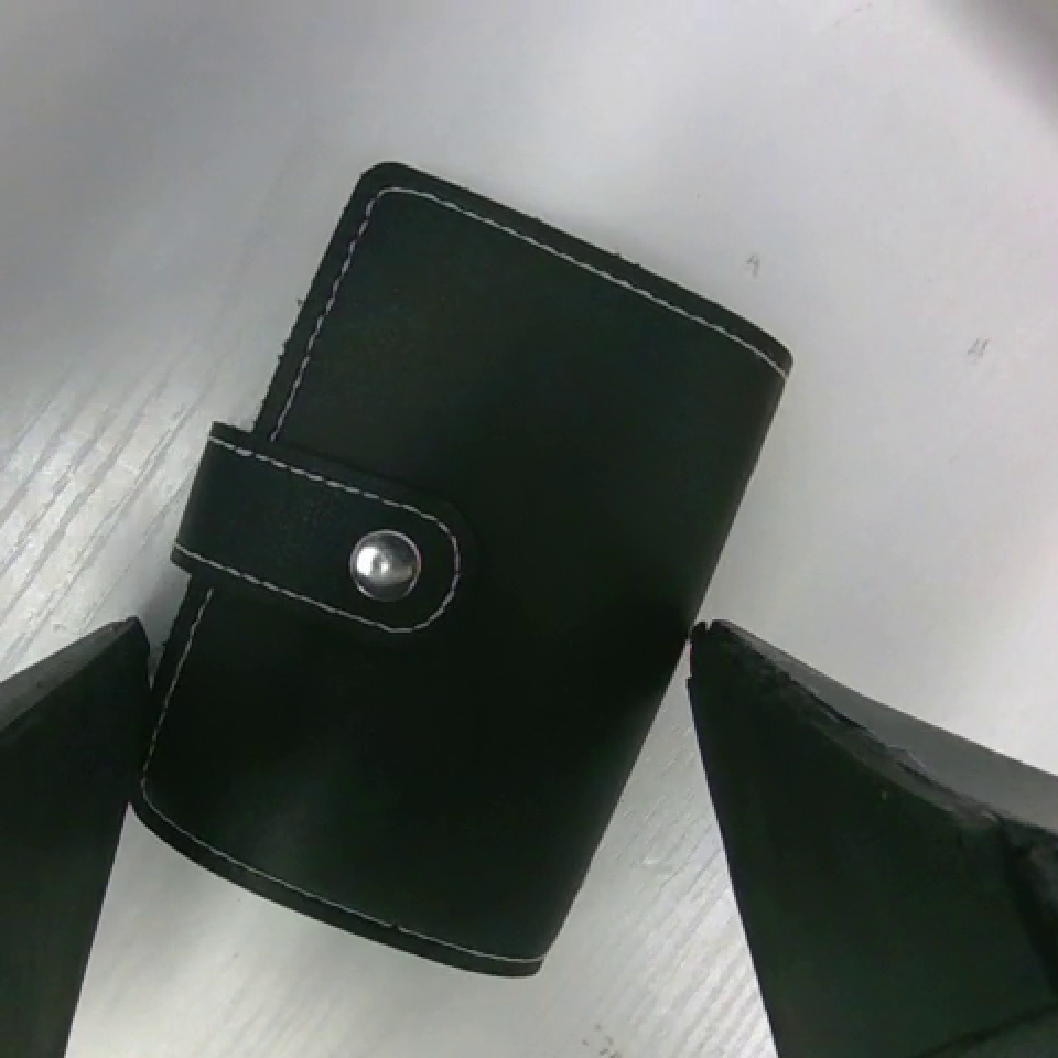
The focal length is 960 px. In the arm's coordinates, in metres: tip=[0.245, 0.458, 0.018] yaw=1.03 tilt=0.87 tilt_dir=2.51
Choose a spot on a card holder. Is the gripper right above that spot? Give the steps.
Card holder: pixel (452, 534)
Where the gripper would land: (414, 639)
Error right in the picture ~ 0.004 m
Error up in the picture ~ 0.017 m
Picture right, in the arm's axes = (cos(yaw), sin(yaw)) = (cos(1.03), sin(1.03)) = (0.515, 0.857)
Picture up, in the arm's axes = (-sin(yaw), cos(yaw)) = (-0.857, 0.515)
Move = error right * picture right + error up * picture up = 0.004 * (0.515, 0.857) + 0.017 * (-0.857, 0.515) = (-0.013, 0.012) m
Target = tip + move = (0.245, 0.458) + (-0.013, 0.012) = (0.232, 0.470) m
Distance to move = sqrt((-0.013)**2 + 0.012**2) = 0.018 m
Lined up (within 0.02 m)? 0.018 < 0.02, so yes
